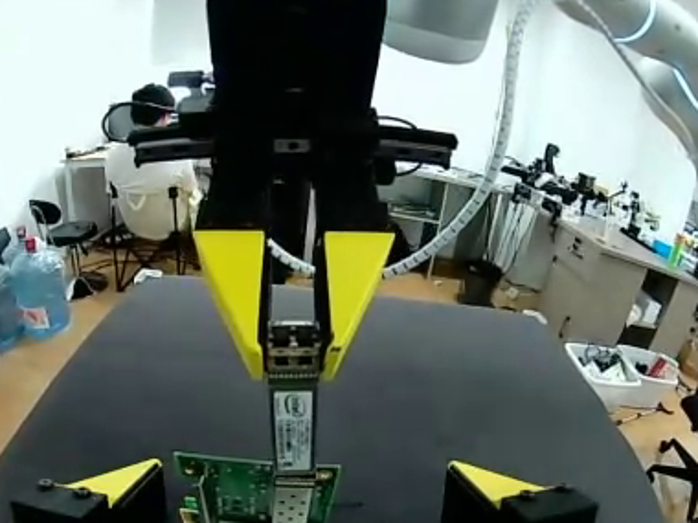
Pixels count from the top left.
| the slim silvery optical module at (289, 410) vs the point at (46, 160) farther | The point at (46, 160). |
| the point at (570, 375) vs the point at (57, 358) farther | The point at (57, 358). |
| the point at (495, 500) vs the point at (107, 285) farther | The point at (107, 285). |
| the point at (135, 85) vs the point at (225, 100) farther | The point at (135, 85). |
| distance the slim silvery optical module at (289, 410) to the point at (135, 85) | 330.9 cm. |
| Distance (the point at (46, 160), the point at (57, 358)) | 146.4 cm. |
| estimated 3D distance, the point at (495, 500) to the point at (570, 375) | 51.3 cm. |
